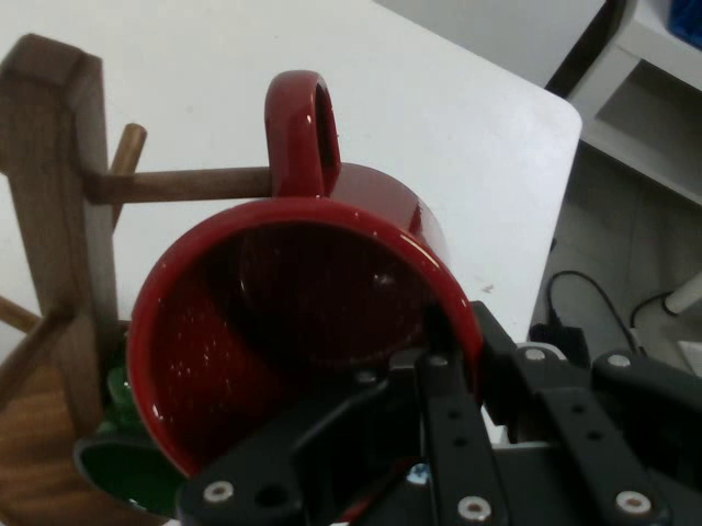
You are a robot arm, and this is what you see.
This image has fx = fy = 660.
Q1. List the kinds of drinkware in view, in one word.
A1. Mugs

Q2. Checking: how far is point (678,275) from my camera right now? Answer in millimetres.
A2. 1475

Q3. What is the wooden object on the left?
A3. It is a wooden stand with pegs for hanging mugs.

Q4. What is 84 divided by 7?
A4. 84 divided by 7 is 12.

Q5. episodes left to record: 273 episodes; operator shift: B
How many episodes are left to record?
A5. 273 episodes

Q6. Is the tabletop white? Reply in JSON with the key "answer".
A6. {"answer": "yes"}

